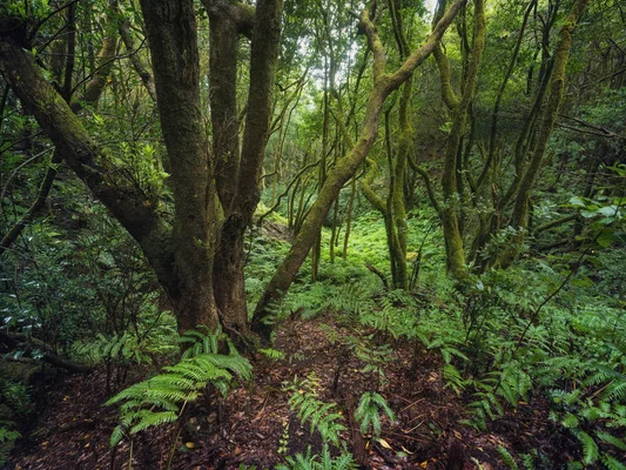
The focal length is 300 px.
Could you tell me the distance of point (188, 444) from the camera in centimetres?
251

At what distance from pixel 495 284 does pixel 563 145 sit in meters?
7.82

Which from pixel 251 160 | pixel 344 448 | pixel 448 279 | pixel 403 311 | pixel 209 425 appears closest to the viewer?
pixel 344 448

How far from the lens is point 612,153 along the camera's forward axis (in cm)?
702

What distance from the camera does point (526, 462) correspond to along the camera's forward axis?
1.85 metres

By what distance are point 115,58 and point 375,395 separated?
4.27 meters

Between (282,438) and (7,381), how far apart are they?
4327 millimetres

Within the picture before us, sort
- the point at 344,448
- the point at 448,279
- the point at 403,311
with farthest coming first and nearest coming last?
the point at 448,279 > the point at 403,311 > the point at 344,448

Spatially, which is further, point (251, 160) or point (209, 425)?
point (251, 160)

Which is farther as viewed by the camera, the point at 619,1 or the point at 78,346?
the point at 619,1

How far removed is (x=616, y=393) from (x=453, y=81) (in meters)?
12.4

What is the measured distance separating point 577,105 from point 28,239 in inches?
515

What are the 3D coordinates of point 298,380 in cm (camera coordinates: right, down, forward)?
(-14, 154, 315)

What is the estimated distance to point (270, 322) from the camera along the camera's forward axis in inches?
139

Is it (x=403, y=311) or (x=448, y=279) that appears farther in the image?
(x=448, y=279)

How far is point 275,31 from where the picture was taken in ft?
9.66

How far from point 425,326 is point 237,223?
7.88ft

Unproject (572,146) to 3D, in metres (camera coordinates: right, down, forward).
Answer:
(6.92, -2.36, 7.57)

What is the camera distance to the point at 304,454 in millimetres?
2363

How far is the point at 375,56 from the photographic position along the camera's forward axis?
14.6 feet

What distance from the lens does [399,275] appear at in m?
5.74

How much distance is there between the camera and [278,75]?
699cm

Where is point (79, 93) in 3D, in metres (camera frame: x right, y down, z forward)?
(-4.11, -2.50, 5.45)
